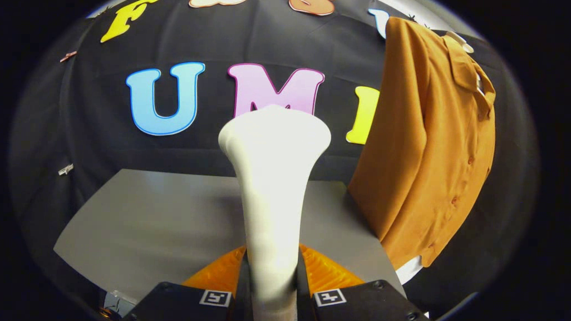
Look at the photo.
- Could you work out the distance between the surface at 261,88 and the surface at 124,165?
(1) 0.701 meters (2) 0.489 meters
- 1
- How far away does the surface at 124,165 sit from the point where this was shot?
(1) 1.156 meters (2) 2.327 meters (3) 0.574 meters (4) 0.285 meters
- 3
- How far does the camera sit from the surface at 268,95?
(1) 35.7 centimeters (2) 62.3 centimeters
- 2
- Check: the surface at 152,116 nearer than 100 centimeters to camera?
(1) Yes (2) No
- 1
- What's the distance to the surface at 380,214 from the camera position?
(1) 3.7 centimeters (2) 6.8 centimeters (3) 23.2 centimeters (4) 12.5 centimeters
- 3
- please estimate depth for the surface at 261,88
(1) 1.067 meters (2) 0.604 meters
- 2
